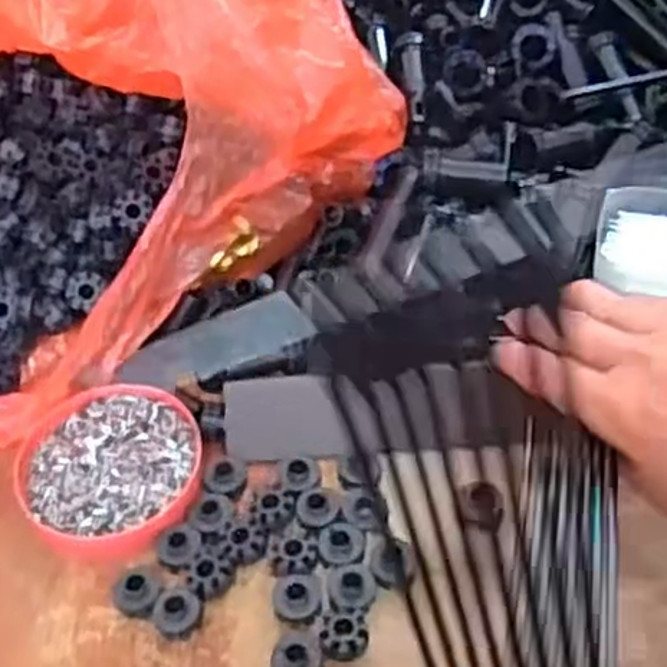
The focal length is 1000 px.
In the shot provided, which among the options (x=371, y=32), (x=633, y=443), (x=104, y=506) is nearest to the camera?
(x=633, y=443)

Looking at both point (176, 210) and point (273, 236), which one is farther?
point (273, 236)

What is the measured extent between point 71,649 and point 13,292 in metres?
0.18

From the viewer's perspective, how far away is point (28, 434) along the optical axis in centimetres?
45.8

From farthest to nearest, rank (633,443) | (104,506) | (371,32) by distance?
(371,32) > (104,506) > (633,443)

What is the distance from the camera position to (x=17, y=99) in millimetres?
528

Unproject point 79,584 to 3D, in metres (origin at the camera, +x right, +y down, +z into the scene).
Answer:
(-0.106, 0.105, 0.419)

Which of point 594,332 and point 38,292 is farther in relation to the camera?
point 38,292

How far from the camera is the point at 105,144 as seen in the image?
1.684 ft

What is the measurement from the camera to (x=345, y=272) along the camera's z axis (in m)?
0.49

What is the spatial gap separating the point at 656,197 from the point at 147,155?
0.860 ft

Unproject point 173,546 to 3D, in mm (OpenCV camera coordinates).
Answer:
(-66, 88, 415)

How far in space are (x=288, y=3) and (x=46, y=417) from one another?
22.3cm

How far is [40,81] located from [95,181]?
0.07m

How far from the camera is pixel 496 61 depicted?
0.58 m

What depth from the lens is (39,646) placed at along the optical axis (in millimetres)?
399

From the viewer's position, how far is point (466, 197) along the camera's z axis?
1.790 ft

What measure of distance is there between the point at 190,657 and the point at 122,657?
1.06 inches

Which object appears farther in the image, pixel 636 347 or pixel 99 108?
pixel 99 108

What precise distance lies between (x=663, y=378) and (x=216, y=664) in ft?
0.66

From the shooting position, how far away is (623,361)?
379 mm

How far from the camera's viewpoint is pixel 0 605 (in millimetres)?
416

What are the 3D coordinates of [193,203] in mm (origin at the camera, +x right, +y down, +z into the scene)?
(-64, -59, 453)
